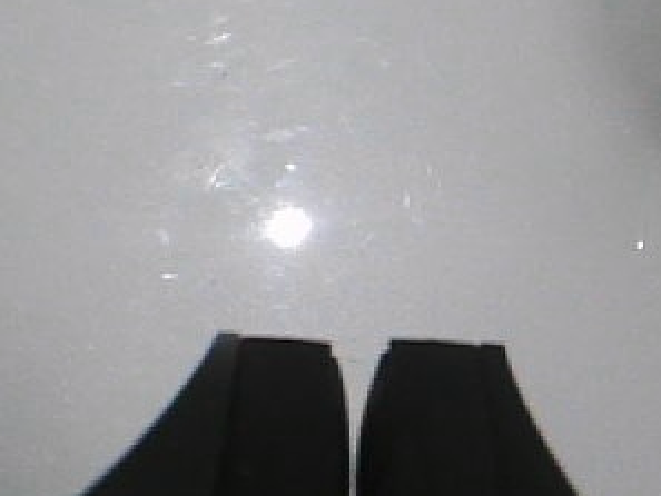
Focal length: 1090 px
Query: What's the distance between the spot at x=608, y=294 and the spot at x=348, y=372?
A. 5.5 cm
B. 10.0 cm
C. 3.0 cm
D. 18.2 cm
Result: B. 10.0 cm
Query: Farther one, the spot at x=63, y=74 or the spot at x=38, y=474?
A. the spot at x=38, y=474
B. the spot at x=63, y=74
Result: B. the spot at x=63, y=74
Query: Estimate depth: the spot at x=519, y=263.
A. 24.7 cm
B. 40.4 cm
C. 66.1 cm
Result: B. 40.4 cm
